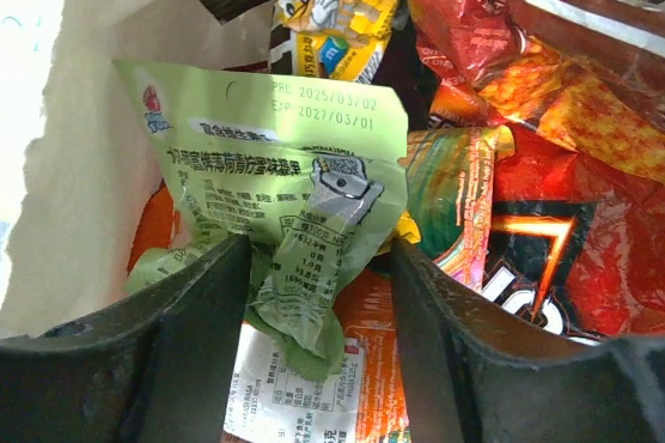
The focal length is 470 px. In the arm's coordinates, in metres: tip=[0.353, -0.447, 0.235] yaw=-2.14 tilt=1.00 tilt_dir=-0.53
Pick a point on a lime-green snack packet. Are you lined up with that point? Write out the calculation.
Lime-green snack packet: at (282, 161)
Spot straight below the gripper: (342, 250)
Error right in the image ≈ -0.014 m
Error up in the image ≈ 0.024 m
Image right, in the arm's axes = (cos(yaw), sin(yaw)) = (cos(-2.14), sin(-2.14)) = (-0.539, -0.842)
Image up, in the arm's axes = (-sin(yaw), cos(yaw)) = (0.842, -0.539)
Move = error right × image right + error up × image up = -0.014 × (-0.539, -0.842) + 0.024 × (0.842, -0.539) = (0.028, -0.001) m
New position = tip + move = (0.353, -0.447) + (0.028, -0.001) = (0.381, -0.448) m
Length of the move = √(0.028² + (-0.001)²) = 0.028 m
Lined up (within 0.02 m)? 0.028 ≥ 0.02, so no
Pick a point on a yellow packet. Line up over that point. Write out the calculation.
Yellow packet: at (333, 23)
Spot straight below the gripper: (342, 250)
Error right in the image ≈ -0.002 m
Error up in the image ≈ 0.074 m
Image right, in the arm's axes = (cos(yaw), sin(yaw)) = (cos(-2.14), sin(-2.14)) = (-0.539, -0.842)
Image up, in the arm's axes = (-sin(yaw), cos(yaw)) = (0.842, -0.539)
Move = error right × image right + error up × image up = -0.002 × (-0.539, -0.842) + 0.074 × (0.842, -0.539) = (0.063, -0.038) m
New position = tip + move = (0.353, -0.447) + (0.063, -0.038) = (0.416, -0.485) m
Length of the move = √(0.063² + (-0.038)²) = 0.074 m
Lined up before the move (within 0.02 m)? 0.074 ≥ 0.02, so no
